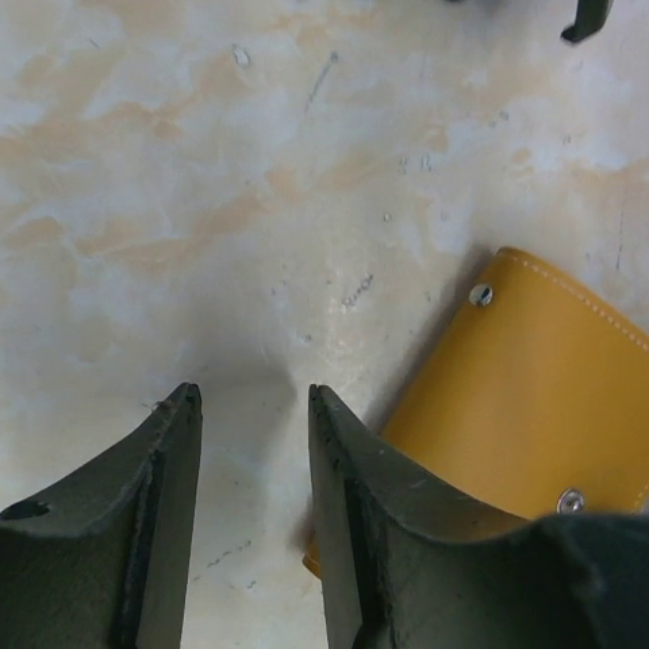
1. Hey, is the metal snap at (x=480, y=298) within 0.2 m of your fingertips right now? (Y/N)
Y
